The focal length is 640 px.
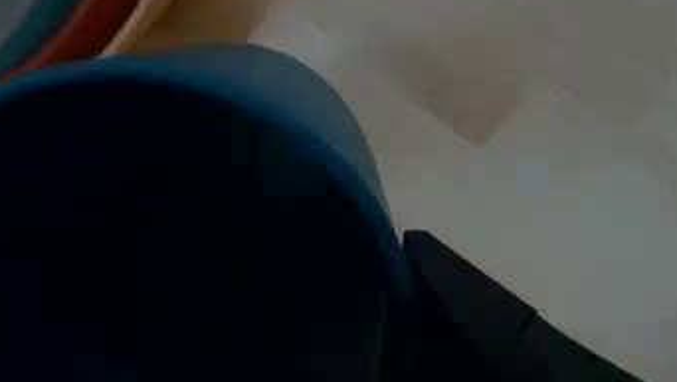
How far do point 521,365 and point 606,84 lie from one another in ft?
0.634

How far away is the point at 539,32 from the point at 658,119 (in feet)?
0.171

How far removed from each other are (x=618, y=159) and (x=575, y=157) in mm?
15

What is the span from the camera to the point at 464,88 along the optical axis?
0.242 meters

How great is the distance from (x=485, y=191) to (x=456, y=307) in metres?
0.177

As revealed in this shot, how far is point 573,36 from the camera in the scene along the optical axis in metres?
0.230

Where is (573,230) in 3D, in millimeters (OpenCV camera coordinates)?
(88, 15, 244)

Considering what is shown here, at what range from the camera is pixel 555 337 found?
68mm

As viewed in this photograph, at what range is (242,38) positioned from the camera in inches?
10.21

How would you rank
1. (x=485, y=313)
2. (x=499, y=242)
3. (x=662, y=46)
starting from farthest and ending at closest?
(x=499, y=242) → (x=662, y=46) → (x=485, y=313)

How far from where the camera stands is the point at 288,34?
25.4 centimetres

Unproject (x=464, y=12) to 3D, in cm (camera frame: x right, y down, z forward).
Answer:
(4.7, -6.7, 23.7)

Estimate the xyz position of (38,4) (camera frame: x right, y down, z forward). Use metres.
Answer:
(-0.082, -0.051, 0.171)

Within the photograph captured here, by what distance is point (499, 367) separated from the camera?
0.206ft

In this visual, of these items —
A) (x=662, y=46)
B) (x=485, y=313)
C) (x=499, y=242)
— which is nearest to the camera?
(x=485, y=313)

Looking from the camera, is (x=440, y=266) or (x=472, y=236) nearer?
(x=440, y=266)

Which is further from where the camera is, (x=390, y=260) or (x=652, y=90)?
(x=652, y=90)

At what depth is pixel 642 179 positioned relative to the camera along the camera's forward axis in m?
0.234

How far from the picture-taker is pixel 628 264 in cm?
24.2

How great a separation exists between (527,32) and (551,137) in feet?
0.130

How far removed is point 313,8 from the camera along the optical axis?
0.820ft

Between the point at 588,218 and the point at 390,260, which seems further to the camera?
the point at 588,218

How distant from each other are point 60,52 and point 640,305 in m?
0.220
